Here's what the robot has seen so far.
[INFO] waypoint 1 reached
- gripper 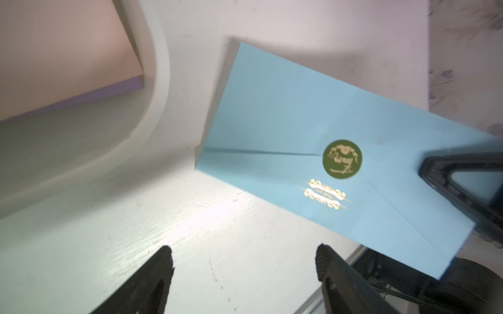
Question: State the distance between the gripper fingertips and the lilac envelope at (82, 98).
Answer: approx. 13.6 centimeters

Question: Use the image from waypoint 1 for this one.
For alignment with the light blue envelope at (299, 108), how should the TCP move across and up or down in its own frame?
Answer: right 4.2 centimeters; up 5.4 centimeters

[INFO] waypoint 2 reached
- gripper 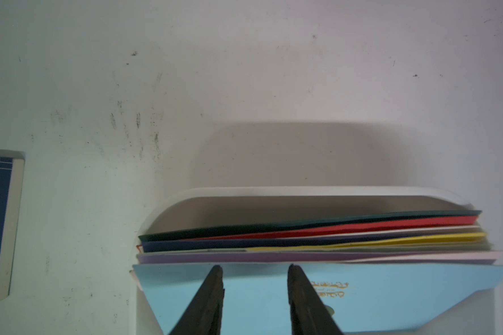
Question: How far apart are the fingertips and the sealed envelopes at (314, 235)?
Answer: approx. 4.7 centimeters

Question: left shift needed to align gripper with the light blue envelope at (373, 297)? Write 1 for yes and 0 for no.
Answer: 0

